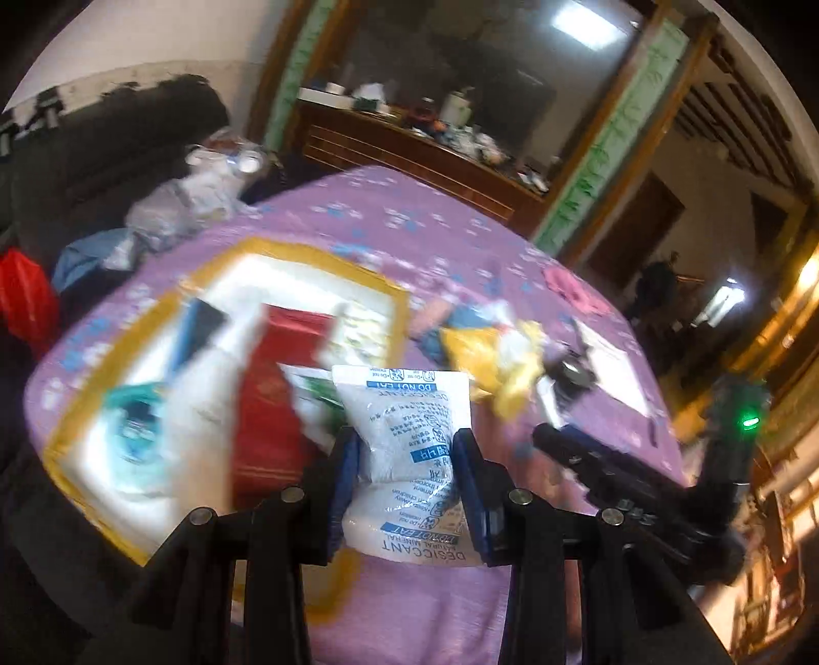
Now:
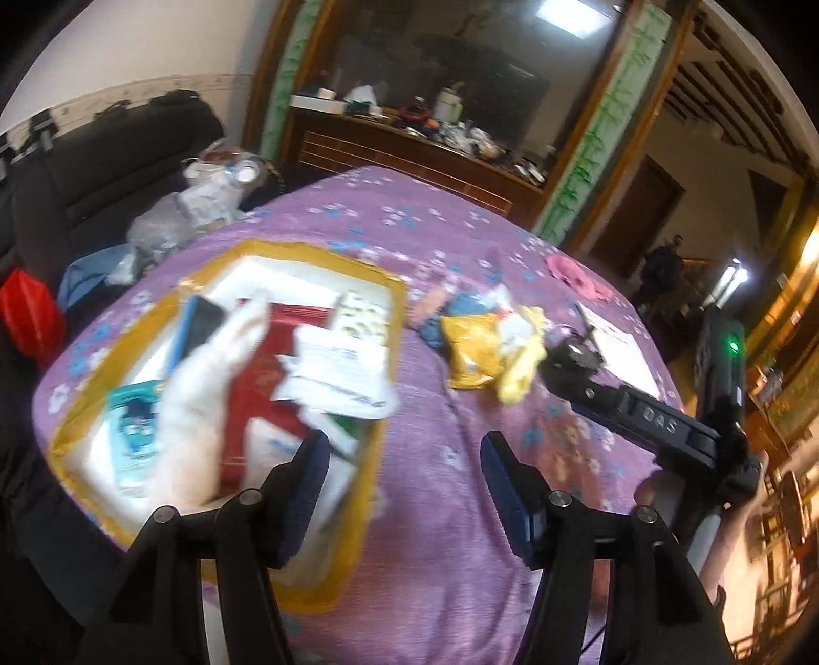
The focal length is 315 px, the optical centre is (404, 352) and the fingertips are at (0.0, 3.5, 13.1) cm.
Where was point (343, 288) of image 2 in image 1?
[345, 295]
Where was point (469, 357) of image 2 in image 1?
[468, 371]
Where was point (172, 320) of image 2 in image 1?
[172, 319]
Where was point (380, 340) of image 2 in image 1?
[381, 352]
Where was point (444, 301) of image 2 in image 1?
[444, 312]
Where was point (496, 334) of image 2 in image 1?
[494, 349]
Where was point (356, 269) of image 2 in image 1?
[358, 275]
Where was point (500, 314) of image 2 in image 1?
[499, 329]
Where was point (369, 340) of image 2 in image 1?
[371, 352]
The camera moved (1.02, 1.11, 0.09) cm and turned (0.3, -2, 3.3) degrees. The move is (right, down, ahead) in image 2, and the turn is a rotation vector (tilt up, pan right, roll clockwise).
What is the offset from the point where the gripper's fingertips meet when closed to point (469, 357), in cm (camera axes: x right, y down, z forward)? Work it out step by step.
In image 1: (468, 371)
Lens distortion: too large to triangulate
Depth by eye ≈ 28.6 cm
Right of the camera = (x - centre x) · depth / focal length = (469 - 404) · 28.6 / 315 = 5.9 cm
Down from the camera = (y - centre y) · depth / focal length = (357 - 352) · 28.6 / 315 = 0.5 cm
Offset = (right, down, depth) - fingertips = (5.9, 0.5, 28.6) - (0.0, 3.5, 13.1) = (5.9, -3.0, 15.5) cm
Between the fingers? no
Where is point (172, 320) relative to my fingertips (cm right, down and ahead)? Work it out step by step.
In image 1: (172, 319)
Lens distortion: too large to triangulate
Depth by eye ≈ 20.8 cm
Right of the camera ≈ -19.2 cm
Down from the camera ≈ -2.6 cm
Offset = (right, down, depth) - fingertips = (-19.2, -2.6, 20.8) - (0.0, 3.5, 13.1) = (-19.2, -6.1, 7.7) cm
Between the fingers? no
